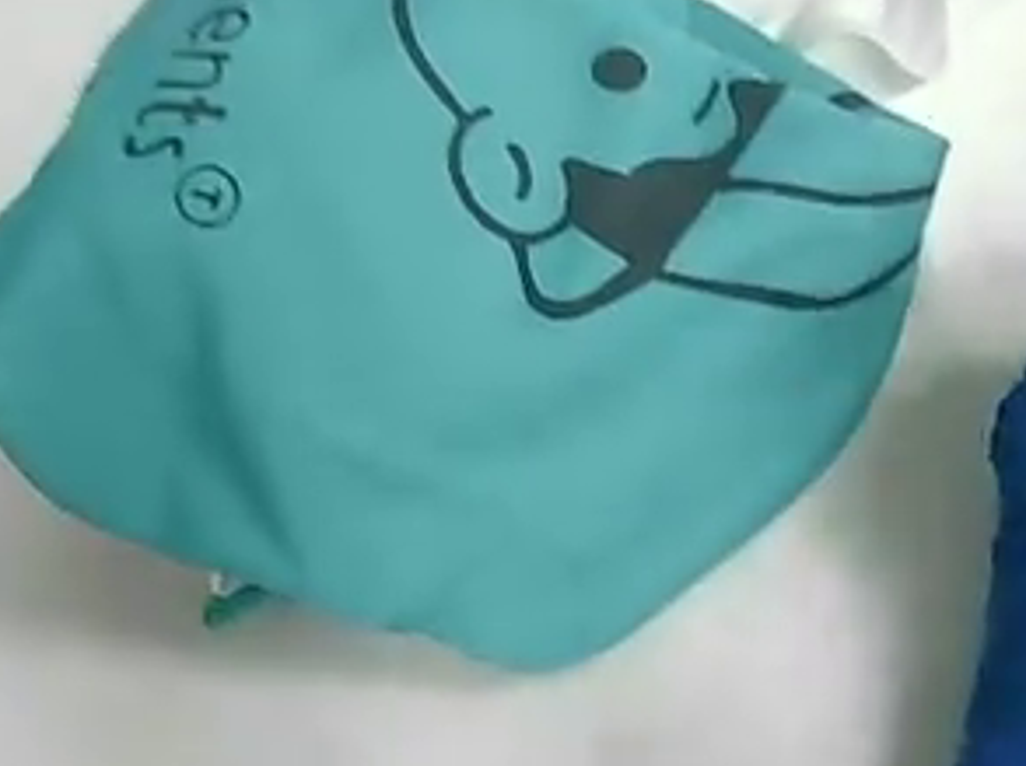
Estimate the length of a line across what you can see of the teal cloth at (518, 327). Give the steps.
Real size ≈ 16.4 cm
Edges: (113, 42), (777, 510)
Size in pixels = √((777 − 113)² + (510 − 42)²) = 812 px
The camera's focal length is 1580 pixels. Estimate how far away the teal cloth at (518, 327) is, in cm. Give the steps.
Distance from the camera = focal length × real size / size in pixels = 1580 × 16.4 / 812 = 31.9 cm
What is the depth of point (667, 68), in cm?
30.0
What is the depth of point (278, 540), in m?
0.30
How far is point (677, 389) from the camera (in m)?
0.29
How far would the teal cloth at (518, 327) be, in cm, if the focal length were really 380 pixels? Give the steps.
Distance from the camera = focal length × real size / size in pixels = 380 × 16.4 / 812 = 7.7 cm
